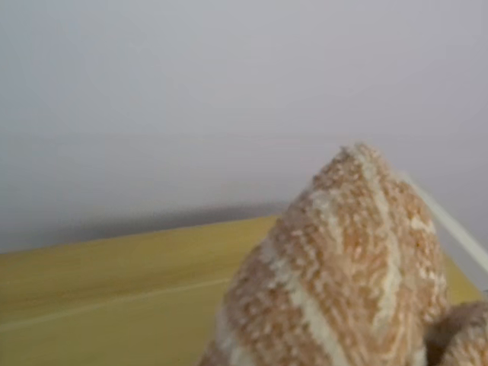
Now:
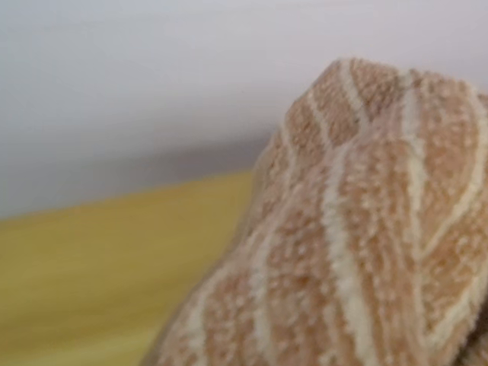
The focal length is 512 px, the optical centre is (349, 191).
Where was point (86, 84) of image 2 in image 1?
[40, 169]
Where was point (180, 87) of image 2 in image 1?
[112, 175]
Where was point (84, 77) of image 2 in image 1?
[40, 164]
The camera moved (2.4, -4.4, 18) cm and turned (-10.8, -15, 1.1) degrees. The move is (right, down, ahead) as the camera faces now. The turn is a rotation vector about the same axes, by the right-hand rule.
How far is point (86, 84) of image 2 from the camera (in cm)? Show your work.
In image 1: (40, 169)
Lens distortion: small, but non-square pixels can throw off triangulation
Depth: about 36.6 cm
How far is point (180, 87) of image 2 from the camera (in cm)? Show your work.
In image 1: (112, 175)
Lens distortion: small, but non-square pixels can throw off triangulation
Depth: about 38.0 cm
